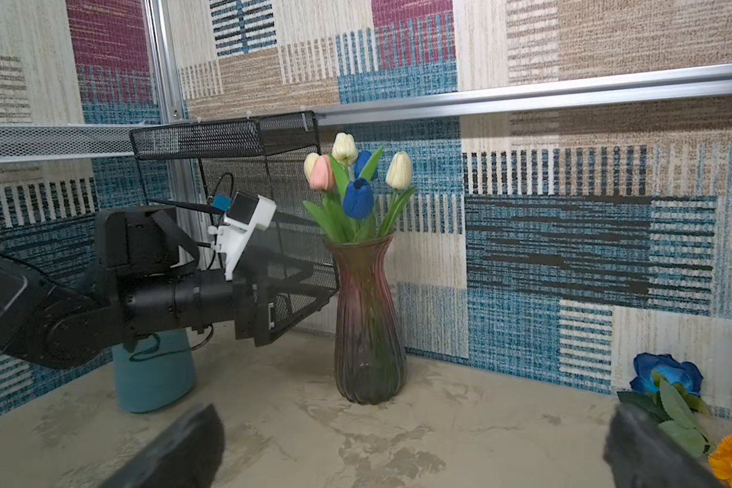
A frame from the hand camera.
required lateral move for the white tulip located at (397, 177) = left
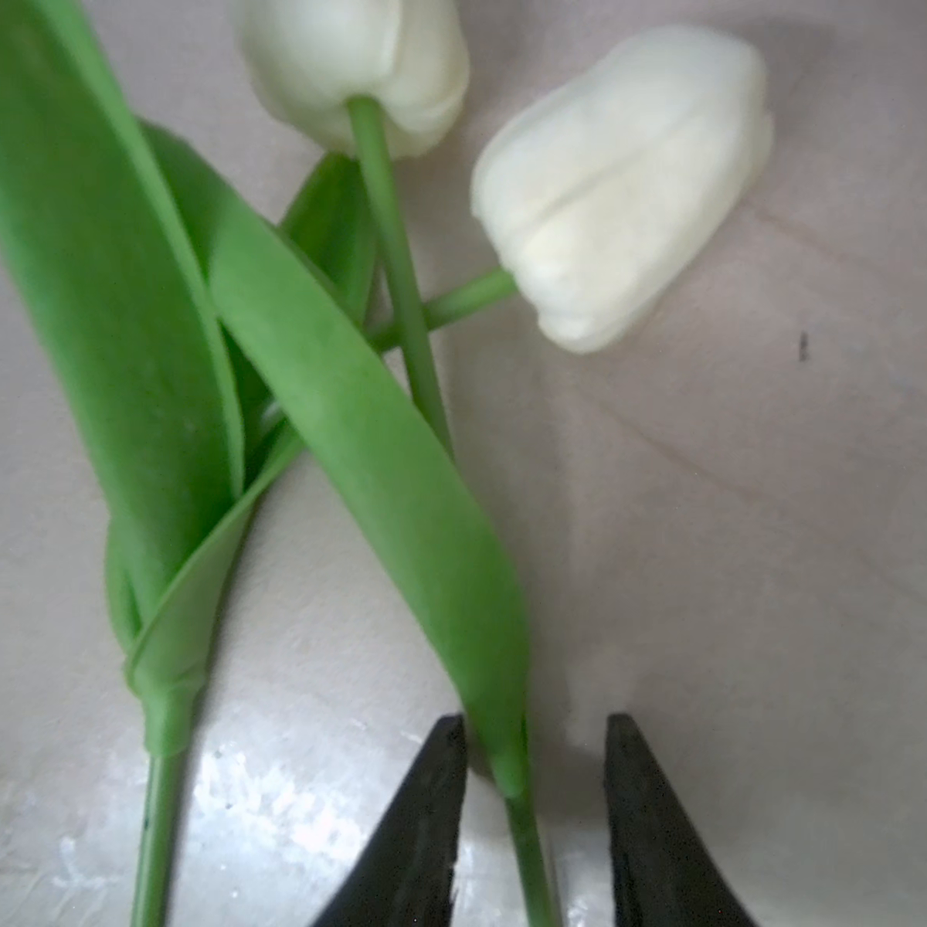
required lateral move for the white tulip located at (327, 52) = left
